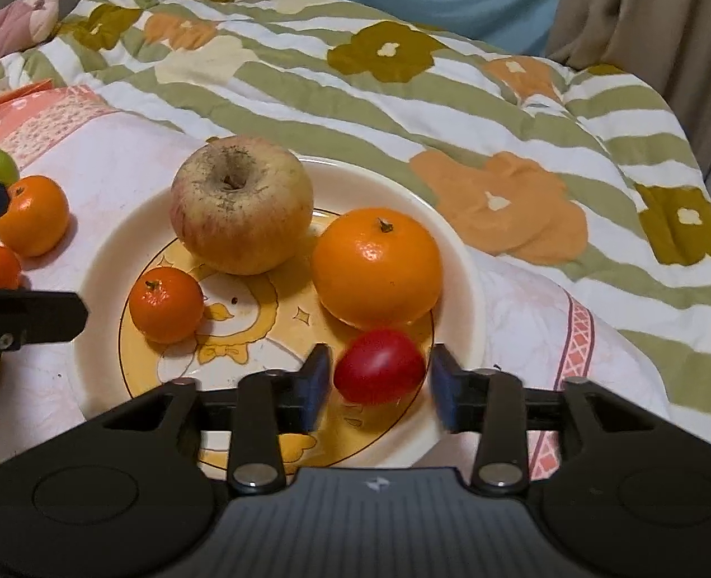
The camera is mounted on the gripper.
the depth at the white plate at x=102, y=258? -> 19.1 cm.
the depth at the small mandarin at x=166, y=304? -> 17.4 cm.
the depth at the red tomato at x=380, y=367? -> 14.1 cm.
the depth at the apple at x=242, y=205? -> 17.7 cm.
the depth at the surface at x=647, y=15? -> 66.3 cm.
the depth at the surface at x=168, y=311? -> 17.4 cm.
